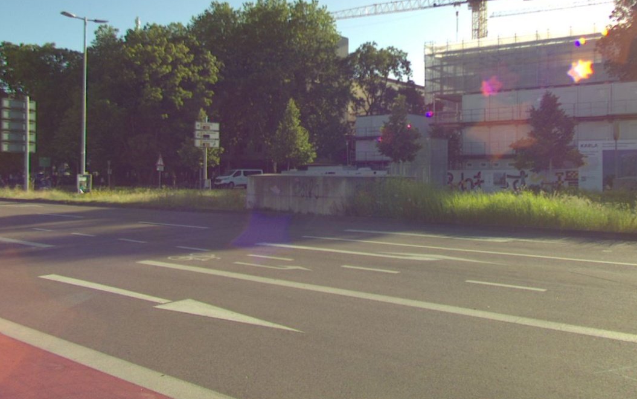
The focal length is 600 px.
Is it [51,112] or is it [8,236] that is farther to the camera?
[51,112]

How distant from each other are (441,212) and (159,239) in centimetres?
652

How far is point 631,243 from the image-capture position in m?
10.9

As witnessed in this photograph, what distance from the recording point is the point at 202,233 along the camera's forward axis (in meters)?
14.1

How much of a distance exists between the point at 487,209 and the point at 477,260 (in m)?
4.52

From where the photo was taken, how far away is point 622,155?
1737 inches

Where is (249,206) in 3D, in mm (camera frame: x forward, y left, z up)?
(18577, 2131, -198)

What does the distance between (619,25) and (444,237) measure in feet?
187

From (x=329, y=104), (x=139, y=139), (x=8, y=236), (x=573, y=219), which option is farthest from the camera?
(x=329, y=104)

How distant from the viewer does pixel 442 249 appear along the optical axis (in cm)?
1076

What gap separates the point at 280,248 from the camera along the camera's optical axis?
11.1m

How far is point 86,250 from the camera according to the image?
11.2m

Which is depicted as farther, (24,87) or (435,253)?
(24,87)

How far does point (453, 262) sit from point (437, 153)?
36.9m

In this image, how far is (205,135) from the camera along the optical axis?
40.8 m

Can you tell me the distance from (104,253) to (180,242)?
5.37 ft

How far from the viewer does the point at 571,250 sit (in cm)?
1022

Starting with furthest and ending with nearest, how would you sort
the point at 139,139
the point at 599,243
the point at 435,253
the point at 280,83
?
1. the point at 280,83
2. the point at 139,139
3. the point at 599,243
4. the point at 435,253

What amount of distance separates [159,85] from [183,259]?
5669 centimetres

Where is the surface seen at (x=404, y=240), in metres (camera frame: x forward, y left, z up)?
(11.97, -1.69, -0.78)

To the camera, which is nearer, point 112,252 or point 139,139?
point 112,252

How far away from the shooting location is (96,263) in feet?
32.1

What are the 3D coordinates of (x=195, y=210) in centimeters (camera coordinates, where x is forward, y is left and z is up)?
(1997, 406, -32)
